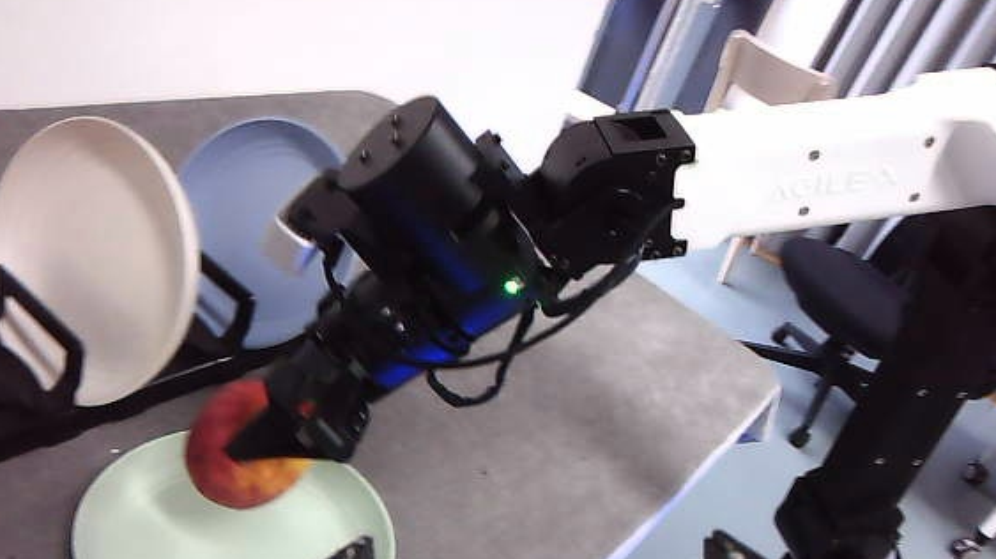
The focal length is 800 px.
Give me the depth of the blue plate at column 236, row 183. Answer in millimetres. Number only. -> 695
